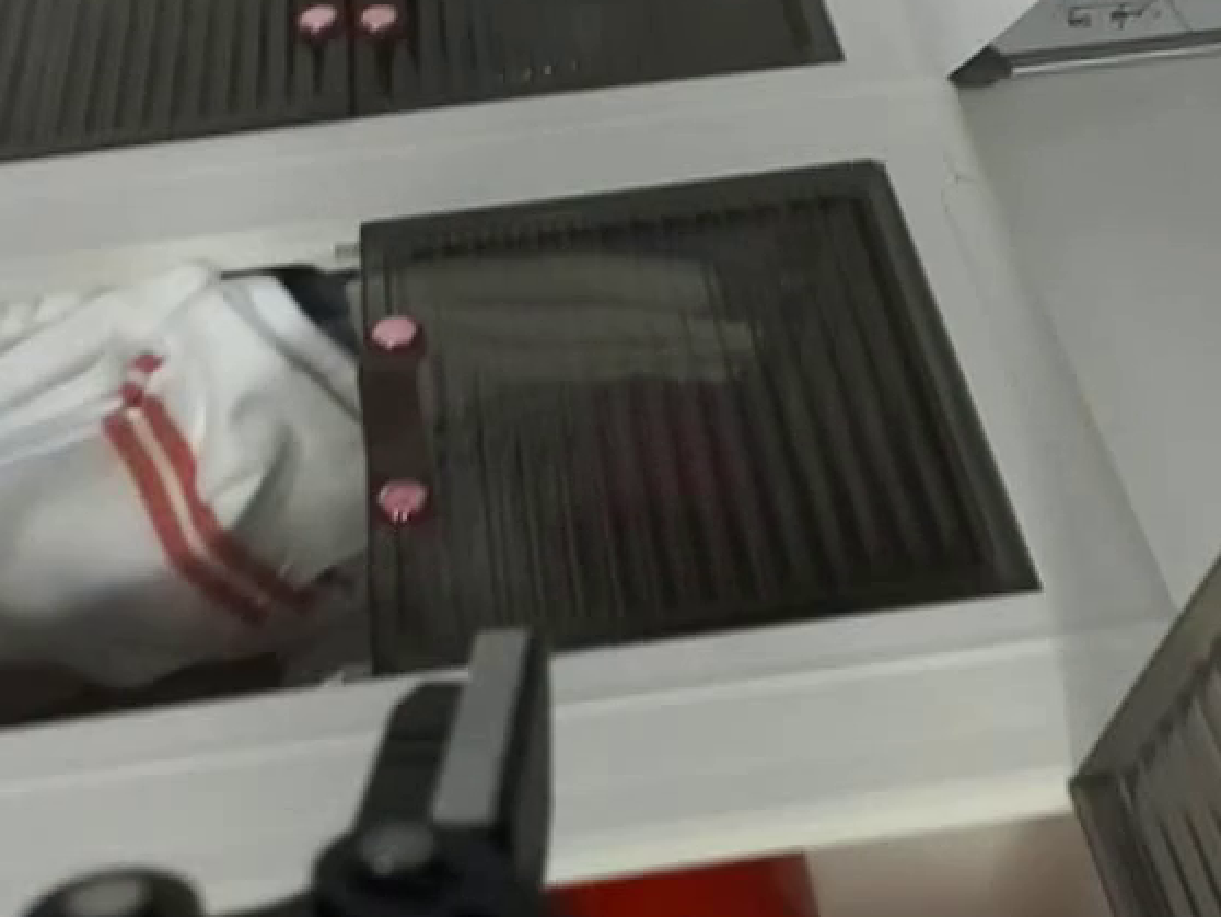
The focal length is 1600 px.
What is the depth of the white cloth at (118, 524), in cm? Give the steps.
Physical size ≈ 15.8 cm
Edges: (118, 289), (118, 686)
Apparent size = 686 - 289 = 397 px
Depth = focal length × physical size / apparent size = 1600 × 15.8 / 397 = 63.7 cm
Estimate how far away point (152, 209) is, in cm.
62.1
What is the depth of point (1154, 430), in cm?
98.6
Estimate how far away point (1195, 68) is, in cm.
116.5
